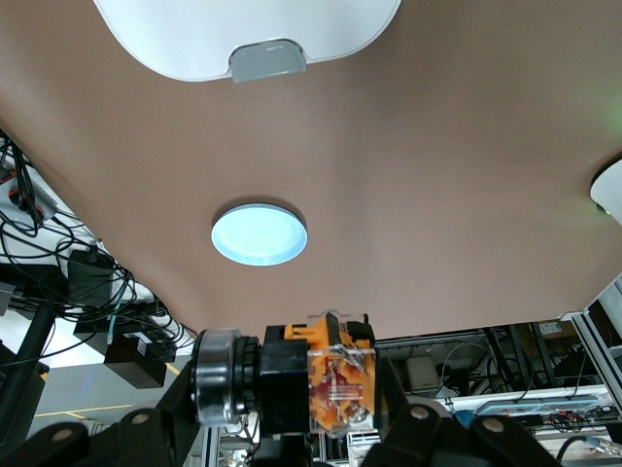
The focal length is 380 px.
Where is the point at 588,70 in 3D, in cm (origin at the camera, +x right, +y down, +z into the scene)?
(37.9, -22.6, 51.3)

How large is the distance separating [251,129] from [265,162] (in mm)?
68

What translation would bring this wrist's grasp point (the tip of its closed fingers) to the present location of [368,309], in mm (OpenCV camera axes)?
(168, 152, 900)

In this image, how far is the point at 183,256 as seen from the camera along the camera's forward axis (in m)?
0.81

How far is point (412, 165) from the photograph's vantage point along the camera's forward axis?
0.63 m

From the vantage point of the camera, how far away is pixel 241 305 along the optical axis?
3.279 ft

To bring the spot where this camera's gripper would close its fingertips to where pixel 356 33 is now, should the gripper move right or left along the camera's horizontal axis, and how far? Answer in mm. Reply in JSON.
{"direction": "right", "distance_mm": 47}

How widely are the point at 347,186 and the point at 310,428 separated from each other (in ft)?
1.82

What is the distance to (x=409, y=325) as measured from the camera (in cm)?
117.1

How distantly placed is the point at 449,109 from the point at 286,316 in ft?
2.37

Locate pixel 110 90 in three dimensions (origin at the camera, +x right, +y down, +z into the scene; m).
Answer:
(-0.270, -0.191, 0.496)

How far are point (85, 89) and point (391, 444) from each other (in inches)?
22.35

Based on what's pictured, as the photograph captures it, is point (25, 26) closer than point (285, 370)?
No

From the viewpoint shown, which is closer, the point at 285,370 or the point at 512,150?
the point at 285,370

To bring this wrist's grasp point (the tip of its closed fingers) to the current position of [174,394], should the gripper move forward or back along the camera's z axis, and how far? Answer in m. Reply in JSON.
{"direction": "back", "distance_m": 0.039}

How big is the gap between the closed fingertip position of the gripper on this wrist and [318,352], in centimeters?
3.8

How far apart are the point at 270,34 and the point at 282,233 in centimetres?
47.6

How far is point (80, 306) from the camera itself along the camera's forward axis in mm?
900

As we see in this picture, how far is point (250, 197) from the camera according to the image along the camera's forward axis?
675mm

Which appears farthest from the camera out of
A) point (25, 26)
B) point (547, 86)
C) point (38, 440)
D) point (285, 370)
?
point (547, 86)

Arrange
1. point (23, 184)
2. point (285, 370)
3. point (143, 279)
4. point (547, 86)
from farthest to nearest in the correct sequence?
point (143, 279)
point (23, 184)
point (547, 86)
point (285, 370)

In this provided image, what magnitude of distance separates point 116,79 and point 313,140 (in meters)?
0.28

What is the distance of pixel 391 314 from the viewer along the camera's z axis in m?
1.10

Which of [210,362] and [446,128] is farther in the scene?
[446,128]

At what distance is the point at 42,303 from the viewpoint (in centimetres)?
85.9

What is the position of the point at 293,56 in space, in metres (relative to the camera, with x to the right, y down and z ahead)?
(-0.017, -0.152, 0.320)

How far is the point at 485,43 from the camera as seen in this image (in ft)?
1.55
